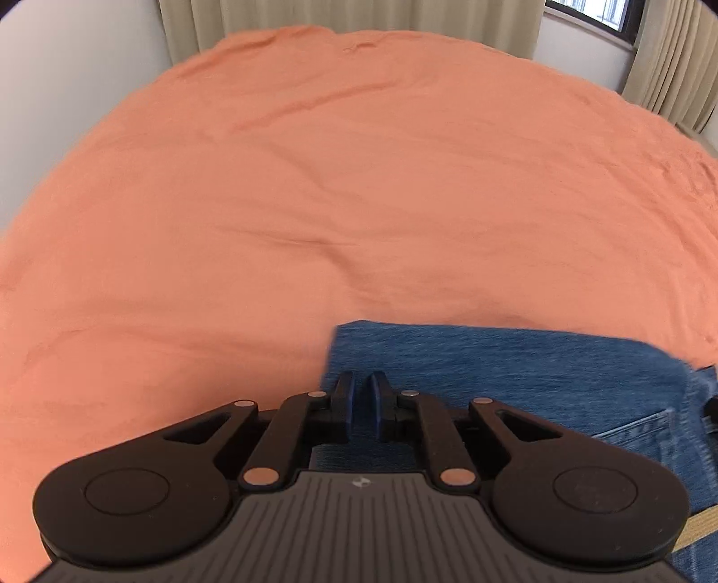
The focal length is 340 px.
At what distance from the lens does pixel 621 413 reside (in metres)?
0.147

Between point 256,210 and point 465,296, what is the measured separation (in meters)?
0.156

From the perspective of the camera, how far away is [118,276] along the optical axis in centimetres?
19.8

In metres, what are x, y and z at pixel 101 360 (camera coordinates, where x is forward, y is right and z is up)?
(0.167, -0.170, -0.038)

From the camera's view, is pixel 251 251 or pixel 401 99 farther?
pixel 401 99

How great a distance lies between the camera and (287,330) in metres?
0.182

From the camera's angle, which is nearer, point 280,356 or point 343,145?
point 280,356

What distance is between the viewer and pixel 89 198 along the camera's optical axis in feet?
0.785

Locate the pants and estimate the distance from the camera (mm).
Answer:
[515,372], 162 mm

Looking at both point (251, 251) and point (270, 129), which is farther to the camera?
point (270, 129)

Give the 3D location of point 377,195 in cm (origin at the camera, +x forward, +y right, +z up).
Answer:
(24.3, 1.1, 8.0)

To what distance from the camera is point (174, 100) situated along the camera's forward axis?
1.123 ft

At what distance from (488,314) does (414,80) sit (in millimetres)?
357

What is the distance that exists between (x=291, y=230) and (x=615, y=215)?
1.030 feet

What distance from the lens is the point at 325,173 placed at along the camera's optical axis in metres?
0.253

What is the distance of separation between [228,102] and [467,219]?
31.1 cm

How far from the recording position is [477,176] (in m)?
0.268

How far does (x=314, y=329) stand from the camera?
182mm
